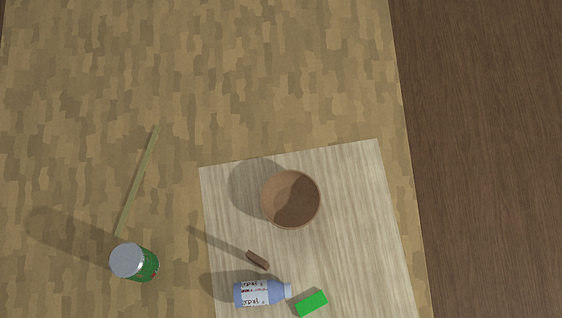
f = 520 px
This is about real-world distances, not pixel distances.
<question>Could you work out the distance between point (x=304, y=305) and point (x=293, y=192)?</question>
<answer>230 millimeters</answer>
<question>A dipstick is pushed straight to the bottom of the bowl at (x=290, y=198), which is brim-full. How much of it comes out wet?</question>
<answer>41 millimeters</answer>
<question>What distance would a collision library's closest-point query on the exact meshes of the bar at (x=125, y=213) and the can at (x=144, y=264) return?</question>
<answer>48 millimeters</answer>
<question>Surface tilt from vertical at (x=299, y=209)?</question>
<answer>90 deg</answer>
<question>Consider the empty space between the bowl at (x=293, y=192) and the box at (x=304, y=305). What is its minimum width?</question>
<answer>127 millimeters</answer>
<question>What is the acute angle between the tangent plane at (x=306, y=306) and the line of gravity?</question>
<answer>90 deg</answer>
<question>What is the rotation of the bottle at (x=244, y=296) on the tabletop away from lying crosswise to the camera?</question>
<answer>5 deg</answer>
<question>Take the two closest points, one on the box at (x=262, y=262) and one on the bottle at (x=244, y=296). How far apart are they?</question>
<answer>18 millimeters</answer>
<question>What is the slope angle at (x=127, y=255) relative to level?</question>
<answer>0 deg</answer>
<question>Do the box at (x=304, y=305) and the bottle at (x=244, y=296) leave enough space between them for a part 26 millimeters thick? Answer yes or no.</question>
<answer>no</answer>
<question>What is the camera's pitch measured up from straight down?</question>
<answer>18 deg</answer>
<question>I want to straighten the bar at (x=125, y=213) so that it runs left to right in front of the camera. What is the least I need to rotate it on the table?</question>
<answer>74 deg</answer>
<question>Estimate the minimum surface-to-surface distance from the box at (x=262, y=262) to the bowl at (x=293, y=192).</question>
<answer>70 millimeters</answer>
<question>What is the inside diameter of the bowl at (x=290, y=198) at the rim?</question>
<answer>117 millimeters</answer>
